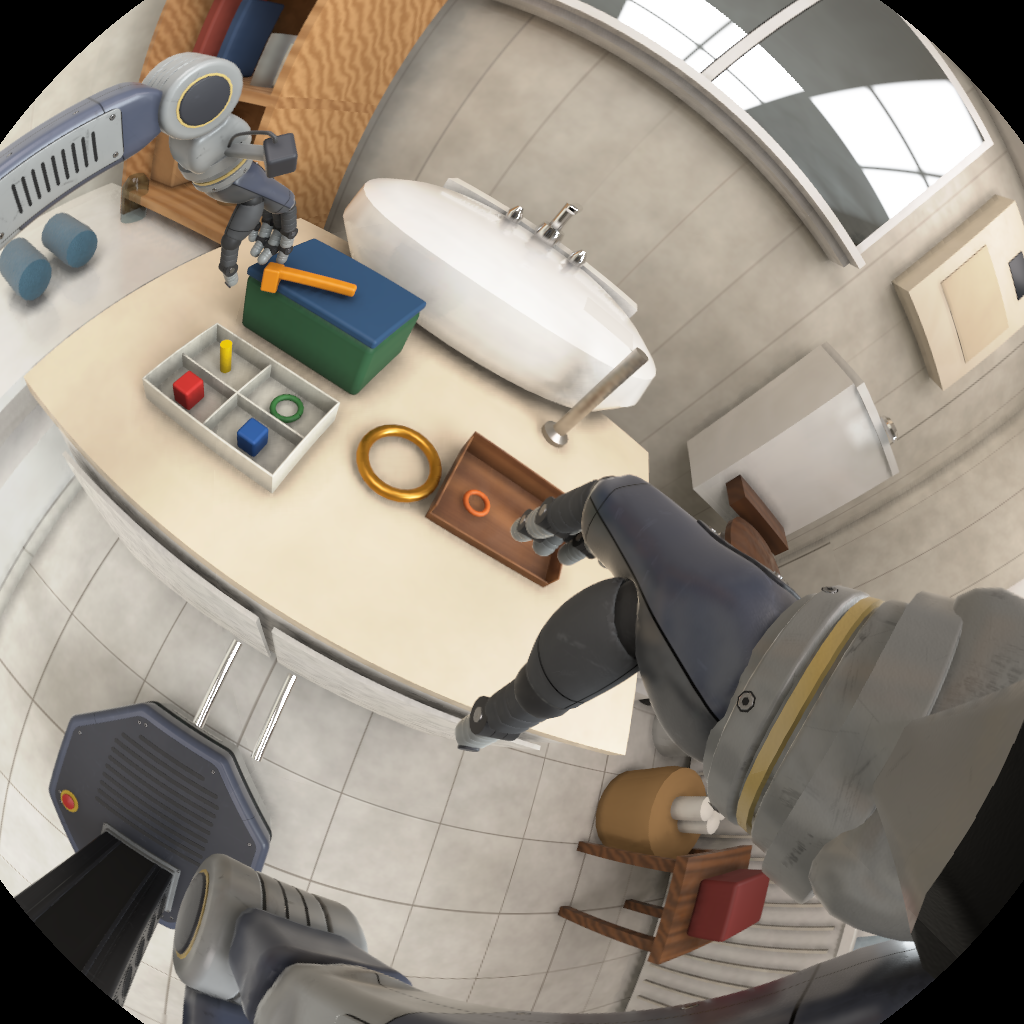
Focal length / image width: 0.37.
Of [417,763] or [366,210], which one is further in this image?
[417,763]

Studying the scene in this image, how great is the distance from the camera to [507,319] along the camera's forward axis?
20.34 inches

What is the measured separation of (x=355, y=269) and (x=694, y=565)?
1.809 ft

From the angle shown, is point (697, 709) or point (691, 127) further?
point (691, 127)

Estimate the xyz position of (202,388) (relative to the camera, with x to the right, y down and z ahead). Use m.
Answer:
(-0.349, -0.139, 0.313)

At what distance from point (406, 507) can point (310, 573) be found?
14.0cm

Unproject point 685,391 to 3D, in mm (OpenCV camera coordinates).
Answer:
(631, -438, 1238)

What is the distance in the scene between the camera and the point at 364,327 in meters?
0.38

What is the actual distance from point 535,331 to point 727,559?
20.91 inches

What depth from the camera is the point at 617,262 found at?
38.27 inches

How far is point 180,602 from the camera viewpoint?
719 millimetres

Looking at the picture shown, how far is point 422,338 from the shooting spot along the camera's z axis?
0.59 metres

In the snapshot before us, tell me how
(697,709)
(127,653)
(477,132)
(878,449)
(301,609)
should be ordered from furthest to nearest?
(878,449) > (477,132) > (127,653) > (301,609) > (697,709)

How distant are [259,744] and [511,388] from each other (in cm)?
78.3

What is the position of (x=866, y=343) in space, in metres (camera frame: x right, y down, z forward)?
(1.241, -0.590, 0.820)

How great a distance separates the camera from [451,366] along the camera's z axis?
595 millimetres

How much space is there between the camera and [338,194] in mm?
926

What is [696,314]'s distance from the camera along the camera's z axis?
101.8 cm

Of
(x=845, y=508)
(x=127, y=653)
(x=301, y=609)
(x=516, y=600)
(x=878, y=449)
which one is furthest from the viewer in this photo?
(x=845, y=508)

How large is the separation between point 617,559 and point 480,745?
104 mm

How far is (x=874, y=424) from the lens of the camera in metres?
0.74

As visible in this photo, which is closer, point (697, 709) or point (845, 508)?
point (697, 709)

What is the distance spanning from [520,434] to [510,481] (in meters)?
0.11
